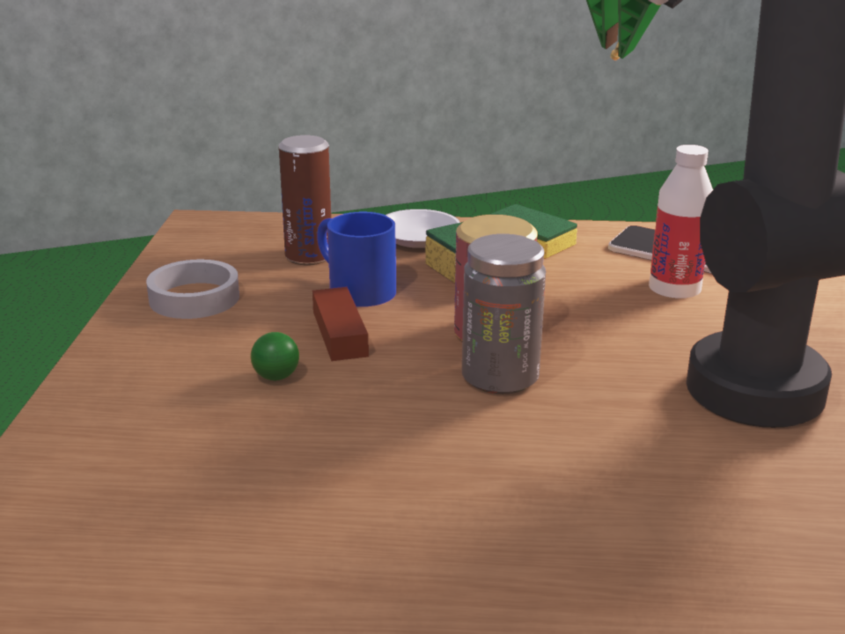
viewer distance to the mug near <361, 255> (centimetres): 102.7
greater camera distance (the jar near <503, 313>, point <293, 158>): point <293, 158>
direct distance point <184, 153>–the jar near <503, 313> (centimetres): 273.9
